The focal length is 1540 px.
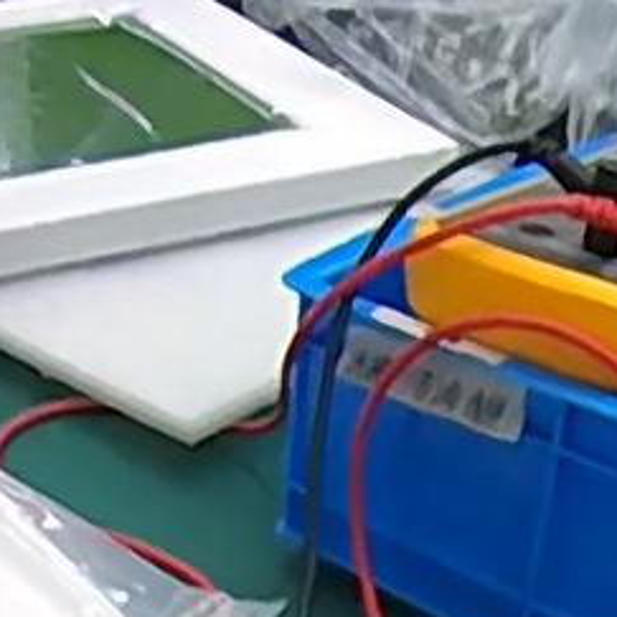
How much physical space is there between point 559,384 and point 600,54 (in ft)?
0.669

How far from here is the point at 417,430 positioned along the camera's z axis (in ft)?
1.421

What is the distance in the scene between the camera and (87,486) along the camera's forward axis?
0.503 metres

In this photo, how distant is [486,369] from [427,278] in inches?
1.30

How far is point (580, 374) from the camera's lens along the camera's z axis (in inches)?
14.82

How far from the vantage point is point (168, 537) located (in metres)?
0.502

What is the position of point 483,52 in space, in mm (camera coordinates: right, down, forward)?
(77, -113, 689)

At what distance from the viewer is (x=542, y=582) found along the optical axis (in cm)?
40.2

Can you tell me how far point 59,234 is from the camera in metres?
0.583

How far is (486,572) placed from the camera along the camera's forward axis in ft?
1.351

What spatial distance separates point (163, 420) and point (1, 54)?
0.335 meters

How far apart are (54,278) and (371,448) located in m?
0.211

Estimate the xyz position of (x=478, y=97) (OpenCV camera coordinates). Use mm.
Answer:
(75, -93, 685)

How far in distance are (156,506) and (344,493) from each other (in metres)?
0.103

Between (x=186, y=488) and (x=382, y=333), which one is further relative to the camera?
(x=186, y=488)

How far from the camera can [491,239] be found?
401 millimetres

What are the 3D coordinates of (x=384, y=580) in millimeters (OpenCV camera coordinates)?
(21, 75, 420)

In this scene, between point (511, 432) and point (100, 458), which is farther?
point (100, 458)

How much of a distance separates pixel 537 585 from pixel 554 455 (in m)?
0.040

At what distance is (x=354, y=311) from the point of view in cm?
41.0

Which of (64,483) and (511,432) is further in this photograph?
(64,483)
